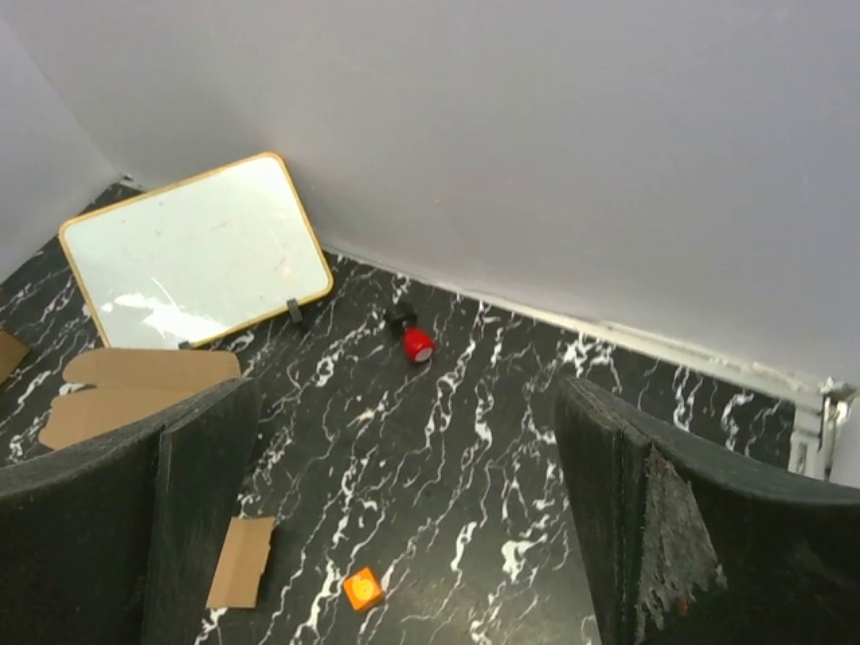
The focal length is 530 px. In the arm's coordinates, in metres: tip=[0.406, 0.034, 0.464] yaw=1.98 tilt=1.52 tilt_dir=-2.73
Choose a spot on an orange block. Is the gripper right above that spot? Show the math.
Orange block: pixel (363, 590)
Spot straight below the gripper: (460, 618)
Offset right in the picture ~ -0.090 m
Offset up in the picture ~ 0.022 m
Picture right, in the arm's axes = (cos(yaw), sin(yaw)) = (cos(1.98), sin(1.98)) = (-0.398, 0.917)
Picture up, in the arm's axes = (-sin(yaw), cos(yaw)) = (-0.917, -0.398)
Move = offset right * picture right + offset up * picture up = -0.090 * (-0.398, 0.917) + 0.022 * (-0.917, -0.398) = (0.016, -0.091) m
Goal = tip + move = (0.406, 0.034) + (0.016, -0.091) = (0.422, -0.057) m
Distance to move = sqrt(0.016**2 + (-0.091)**2) = 0.092 m
Lined up (within 0.02 m)? 0.092 >= 0.02, so no
